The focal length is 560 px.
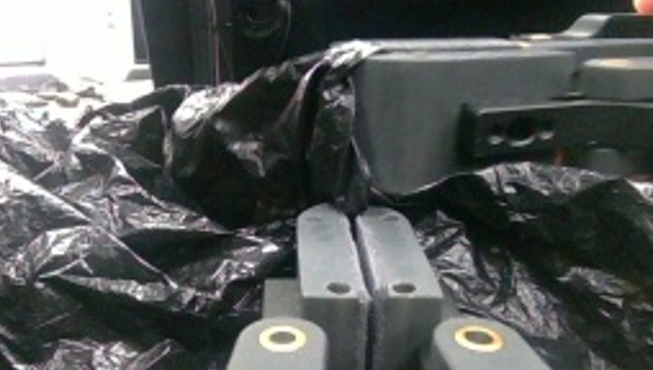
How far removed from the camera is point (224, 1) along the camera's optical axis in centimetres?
147.3

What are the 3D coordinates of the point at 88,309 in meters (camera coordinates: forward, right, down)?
(0.116, -0.052, 0.027)

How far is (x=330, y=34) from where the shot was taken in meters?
1.47

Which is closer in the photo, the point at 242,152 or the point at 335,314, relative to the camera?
the point at 335,314

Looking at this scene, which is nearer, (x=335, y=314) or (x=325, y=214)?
(x=335, y=314)

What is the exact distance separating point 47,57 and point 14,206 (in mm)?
1858

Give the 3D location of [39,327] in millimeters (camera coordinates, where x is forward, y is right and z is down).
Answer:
(115, -62, 31)

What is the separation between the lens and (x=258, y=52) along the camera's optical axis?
1569mm

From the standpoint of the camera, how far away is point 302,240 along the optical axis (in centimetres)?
9.6

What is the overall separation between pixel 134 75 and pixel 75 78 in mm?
309

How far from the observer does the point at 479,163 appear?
0.12m

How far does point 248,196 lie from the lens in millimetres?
127

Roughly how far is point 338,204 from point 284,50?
1.50m

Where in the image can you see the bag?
(3, 245)

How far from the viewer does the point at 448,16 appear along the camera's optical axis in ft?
4.09

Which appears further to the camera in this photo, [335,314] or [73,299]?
[73,299]

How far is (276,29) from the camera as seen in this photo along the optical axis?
1538mm

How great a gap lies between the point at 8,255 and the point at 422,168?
0.09 m
